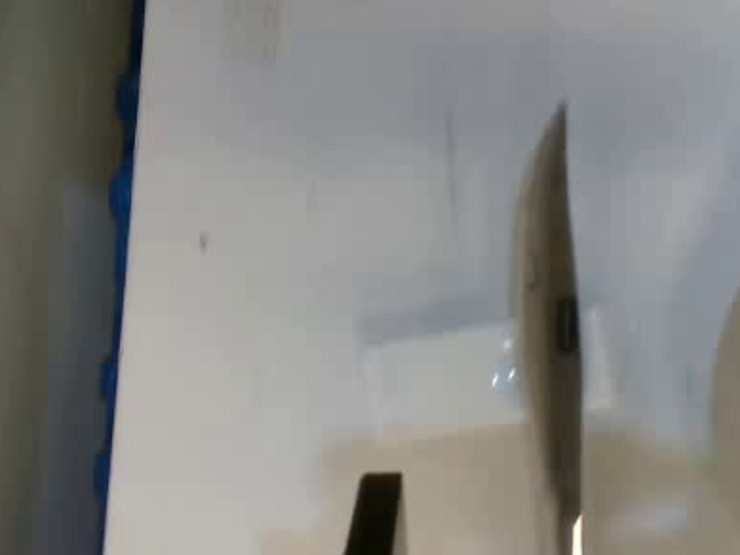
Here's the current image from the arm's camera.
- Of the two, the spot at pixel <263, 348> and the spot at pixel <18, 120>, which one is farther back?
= spot at pixel <18, 120>
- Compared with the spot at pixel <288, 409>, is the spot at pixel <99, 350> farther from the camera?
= yes
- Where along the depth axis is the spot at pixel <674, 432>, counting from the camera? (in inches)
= 12.8
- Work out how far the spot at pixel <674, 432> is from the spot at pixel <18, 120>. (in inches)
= 17.8
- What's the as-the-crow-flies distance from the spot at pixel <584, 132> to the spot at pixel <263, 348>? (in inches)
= 4.7
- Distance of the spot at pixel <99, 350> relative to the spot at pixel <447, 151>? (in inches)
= 17.6
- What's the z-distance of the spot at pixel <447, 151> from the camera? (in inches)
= 13.6
